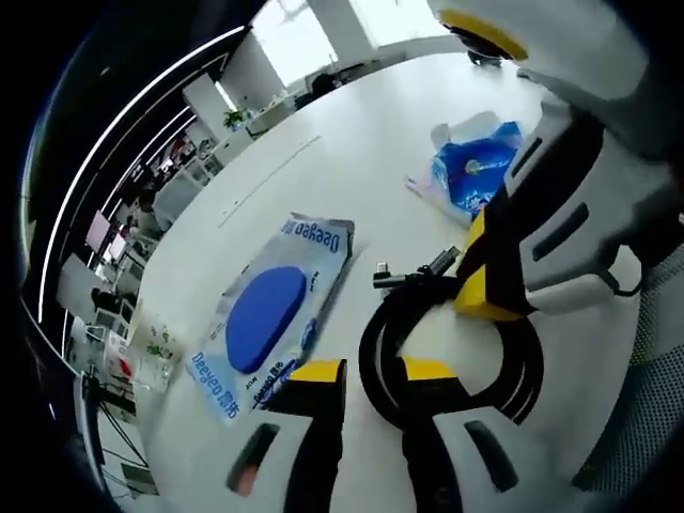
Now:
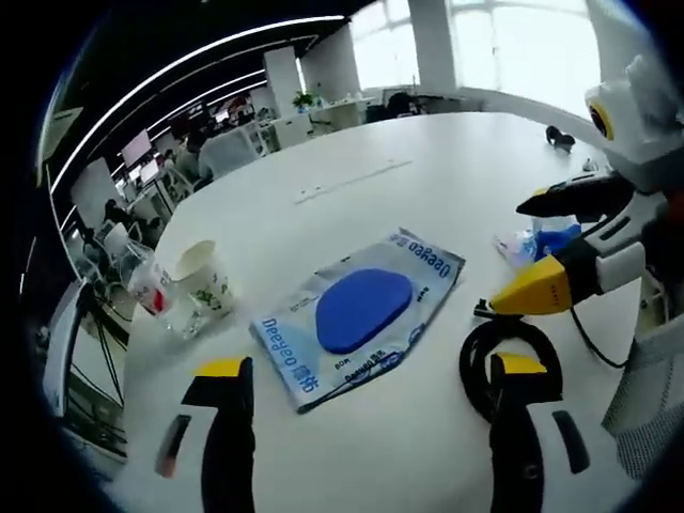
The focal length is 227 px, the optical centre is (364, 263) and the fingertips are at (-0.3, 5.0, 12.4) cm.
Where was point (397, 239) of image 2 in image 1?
[286, 227]
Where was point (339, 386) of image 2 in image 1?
[253, 407]
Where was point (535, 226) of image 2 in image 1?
[439, 142]
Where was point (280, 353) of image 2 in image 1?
[208, 384]
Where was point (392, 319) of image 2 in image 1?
[289, 320]
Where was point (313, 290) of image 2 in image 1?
[223, 312]
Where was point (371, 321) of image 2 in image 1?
[268, 329]
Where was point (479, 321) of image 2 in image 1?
[383, 294]
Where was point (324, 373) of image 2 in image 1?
[241, 396]
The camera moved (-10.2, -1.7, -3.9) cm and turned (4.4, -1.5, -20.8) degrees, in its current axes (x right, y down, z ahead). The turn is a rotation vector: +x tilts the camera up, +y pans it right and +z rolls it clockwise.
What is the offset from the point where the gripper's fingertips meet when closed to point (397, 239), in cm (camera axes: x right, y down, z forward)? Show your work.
In image 1: (286, 227)
Lens distortion: small
Corrected for the turn = (286, 227) rotated by (-4.4, 1.5, 20.8) degrees = (308, 221)
Shift in x = 308 - 397 = -89 px
Pixels from centre = 308 - 364 = -56 px
Depth = (focal length × move right - pixels from centre × move ahead) / shift = (227 × (-10.2) - (-56) × (-3.9)) / (-89) = (-2315.4 - 218.4) / (-89) = -2533.8 / (-89) = 28.5 cm
Right of the camera = (x - centre x) × depth / focal length = (397 - 364) × 28.5 / 227 = 4.1 cm
Down from the camera = (y - centre y) × depth / focal length = (239 - 263) × 28.5 / 227 = -3.0 cm
Offset = (right, down, depth) - fingertips = (4.1, -3.0, 28.5) - (-0.3, 5.0, 12.4) = (4.4, -8.0, 16.1) cm
If I closed now, would that point be between the fingertips? no
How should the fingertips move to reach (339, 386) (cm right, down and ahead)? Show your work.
In image 1: (253, 407)
Lens distortion: too large to triangulate
Depth ≈ 17.4 cm
Right of the camera ≈ -2.1 cm
Down from the camera ≈ 10.5 cm
Offset = (right, down, depth) - fingertips = (-2.1, 10.5, 17.4) - (-0.3, 5.0, 12.4) = (-1.8, 5.5, 5.0) cm
If I closed now, would that point be between the fingertips? no
